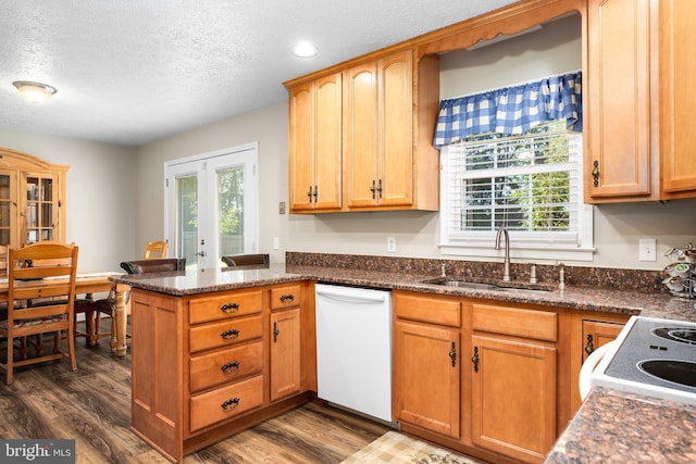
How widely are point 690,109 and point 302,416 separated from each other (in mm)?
2626

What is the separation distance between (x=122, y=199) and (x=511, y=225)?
17.4ft

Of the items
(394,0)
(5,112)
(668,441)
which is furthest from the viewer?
(5,112)

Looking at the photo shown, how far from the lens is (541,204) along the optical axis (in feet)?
8.52

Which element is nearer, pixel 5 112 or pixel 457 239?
pixel 457 239

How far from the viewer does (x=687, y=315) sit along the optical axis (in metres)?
1.55

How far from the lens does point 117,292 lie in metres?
4.00

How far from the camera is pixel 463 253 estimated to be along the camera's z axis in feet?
9.34

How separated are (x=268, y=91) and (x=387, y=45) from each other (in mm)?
1303

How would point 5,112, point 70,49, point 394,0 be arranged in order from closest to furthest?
point 394,0, point 70,49, point 5,112

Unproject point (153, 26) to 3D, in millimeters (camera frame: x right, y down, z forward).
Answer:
(-1148, -1216, 2533)

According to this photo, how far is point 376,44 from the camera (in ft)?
9.23

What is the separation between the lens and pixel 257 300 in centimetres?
257

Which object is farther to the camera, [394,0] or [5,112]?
[5,112]

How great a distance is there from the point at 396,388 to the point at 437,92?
195cm

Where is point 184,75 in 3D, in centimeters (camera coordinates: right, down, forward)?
(-126, -121, 330)

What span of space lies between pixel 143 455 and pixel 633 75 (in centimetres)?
307

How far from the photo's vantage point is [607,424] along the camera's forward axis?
0.67 meters

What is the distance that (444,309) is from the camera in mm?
2266

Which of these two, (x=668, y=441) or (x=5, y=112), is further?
(x=5, y=112)

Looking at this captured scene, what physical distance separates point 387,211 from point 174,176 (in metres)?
3.30

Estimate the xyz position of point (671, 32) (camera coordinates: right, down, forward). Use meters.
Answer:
(1.39, -0.86, 1.83)

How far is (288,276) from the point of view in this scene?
2.78 m
